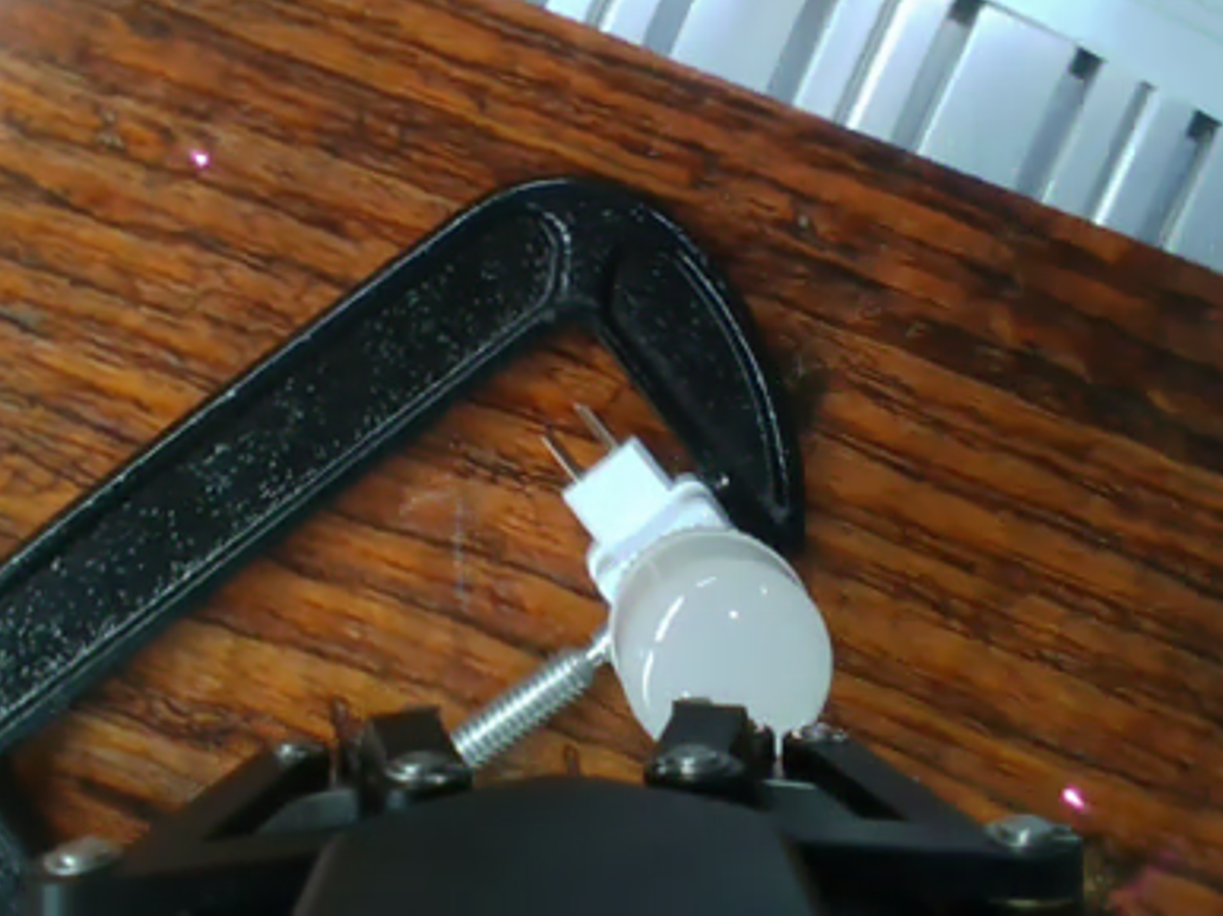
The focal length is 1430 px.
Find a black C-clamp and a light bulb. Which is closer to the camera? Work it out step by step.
Black C-clamp: pixel (559, 255), depth: about 41.0 cm
Light bulb: pixel (720, 635), depth: about 32.4 cm
Depths: 32.4 < 41.0
Closer to the camera: light bulb
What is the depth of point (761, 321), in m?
0.425
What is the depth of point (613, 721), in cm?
42.9
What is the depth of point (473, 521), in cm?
42.6
